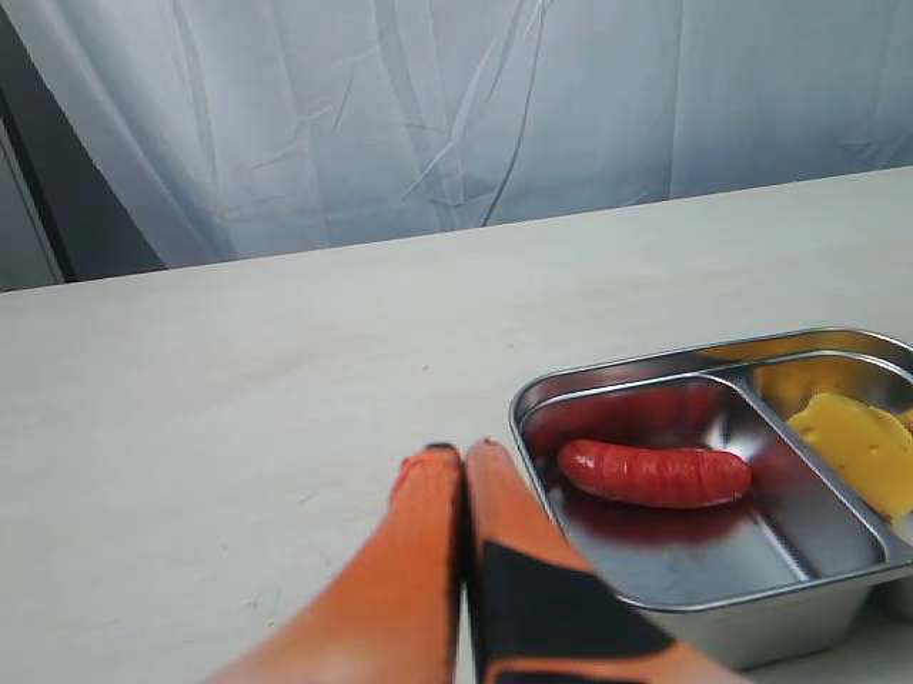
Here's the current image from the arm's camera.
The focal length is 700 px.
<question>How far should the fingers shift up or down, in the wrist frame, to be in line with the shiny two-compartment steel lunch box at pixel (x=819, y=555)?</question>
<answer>138 millimeters down</answer>
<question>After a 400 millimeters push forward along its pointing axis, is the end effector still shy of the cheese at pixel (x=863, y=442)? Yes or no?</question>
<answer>no</answer>
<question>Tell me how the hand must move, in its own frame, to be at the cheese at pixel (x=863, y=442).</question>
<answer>193 millimeters to the right, 105 millimeters down, 193 millimeters forward</answer>
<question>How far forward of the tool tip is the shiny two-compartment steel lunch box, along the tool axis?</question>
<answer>153 millimeters</answer>
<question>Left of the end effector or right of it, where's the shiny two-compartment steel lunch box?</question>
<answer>right</answer>
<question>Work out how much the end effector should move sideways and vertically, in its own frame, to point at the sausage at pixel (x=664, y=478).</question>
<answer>102 millimeters to the right, 128 millimeters down</answer>
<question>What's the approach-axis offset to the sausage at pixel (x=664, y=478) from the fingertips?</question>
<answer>196 millimeters</answer>
